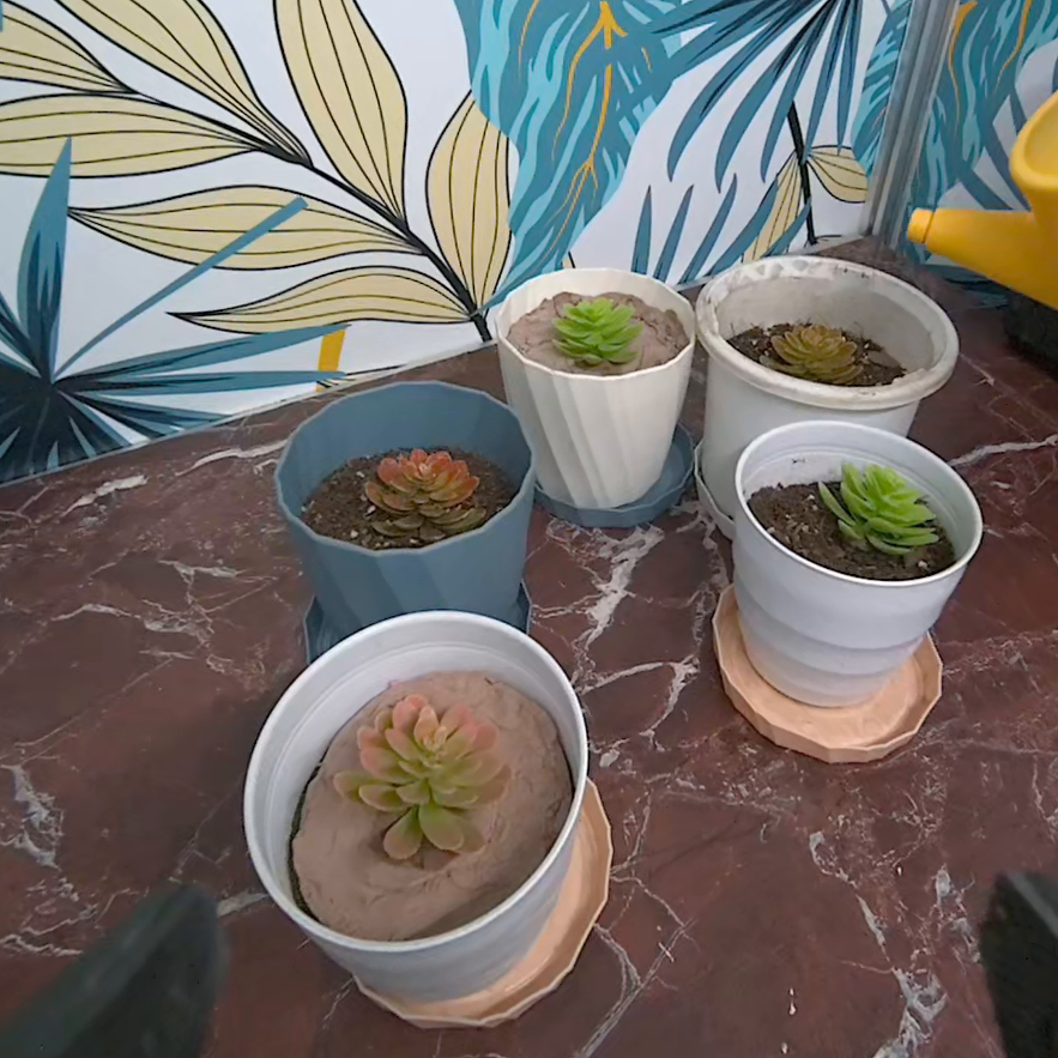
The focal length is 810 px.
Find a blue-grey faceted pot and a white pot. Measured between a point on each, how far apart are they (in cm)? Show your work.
Blue-grey faceted pot: pixel (461, 573), depth ≈ 40.2 cm
White pot: pixel (836, 628), depth ≈ 40.9 cm
Difference across the image ≈ 19.1 cm
Depth difference = 40.9 - 40.2 = 0.7 cm
Total distance = √(difference across the image² + depth difference²) = √(19.1² + 0.7²) = 19.1 cm
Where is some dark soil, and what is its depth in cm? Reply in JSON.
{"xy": [789, 508], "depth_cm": 47.5}
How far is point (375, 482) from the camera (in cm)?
45.1
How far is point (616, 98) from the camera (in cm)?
73.6
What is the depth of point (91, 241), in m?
0.563
